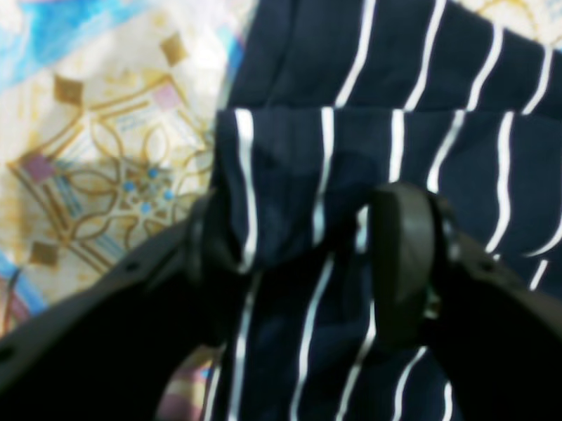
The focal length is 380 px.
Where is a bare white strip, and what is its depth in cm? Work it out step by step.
Position in the image: (504, 158)
Endpoints: (496, 247), (511, 112)
Size in the image = sqrt((511 - 496)^2 + (247 - 112)^2) = 136 px
Physical size ≈ 5.0 cm
Distance = focal length * physical size / size in the image = 380 * 5.0 / 136 = 14.0 cm
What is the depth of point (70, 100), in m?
0.117
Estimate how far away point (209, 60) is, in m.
0.125
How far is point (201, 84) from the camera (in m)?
0.126
